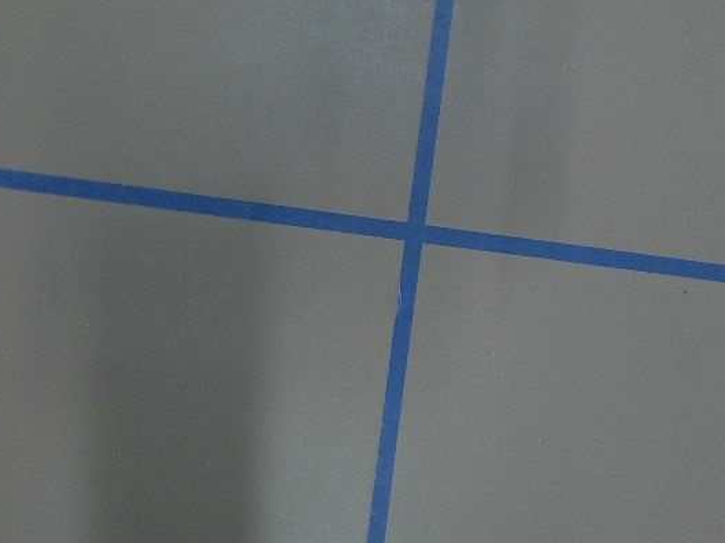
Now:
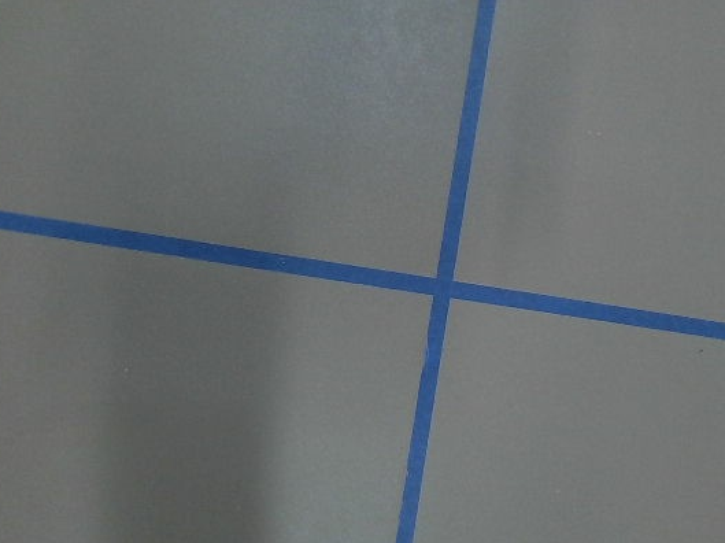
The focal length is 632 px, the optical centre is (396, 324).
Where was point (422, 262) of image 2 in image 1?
[393, 207]
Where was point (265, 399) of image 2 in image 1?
[233, 352]
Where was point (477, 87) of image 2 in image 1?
[446, 20]
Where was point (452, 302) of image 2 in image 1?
[425, 247]
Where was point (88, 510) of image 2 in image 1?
[54, 470]
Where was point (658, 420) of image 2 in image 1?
[642, 365]
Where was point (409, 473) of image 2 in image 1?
[384, 425]
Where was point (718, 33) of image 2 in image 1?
out of view
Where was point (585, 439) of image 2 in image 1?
[567, 387]
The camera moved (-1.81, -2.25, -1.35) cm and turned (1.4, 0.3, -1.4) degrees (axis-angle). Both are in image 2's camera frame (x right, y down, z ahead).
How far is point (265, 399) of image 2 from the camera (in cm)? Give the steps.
Same point in image 1: (233, 352)
Lens distortion: small
Corrected for the turn = (233, 352) rotated by (-1.4, -0.3, 1.4) degrees = (228, 363)
Parallax in x = 228 - 265 = -37 px
Pixels from centre = 228 - 396 = -168 px
Depth = (focal length * move right - pixels from centre * move ahead) / parallax = (632 * (-1.81) - (-168) * (-1.35)) / (-37) = (-1143.92 - 226.8) / (-37) = -1370.72 / (-37) = 37.0 cm
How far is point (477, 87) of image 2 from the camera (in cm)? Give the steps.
Same point in image 1: (446, 20)
Lens distortion: small
Corrected for the turn = (446, 20) rotated by (-1.4, -0.3, 1.4) degrees = (449, 40)
Parallax in y = 40 - 87 = -47 px
Pixels from centre = 40 - 324 = -284 px
Depth = (focal length * move down - pixels from centre * move ahead) / parallax = (632 * (-2.25) - (-284) * (-1.35)) / (-47) = (-1422 - 383.4) / (-47) = -1805.4 / (-47) = 38.4 cm
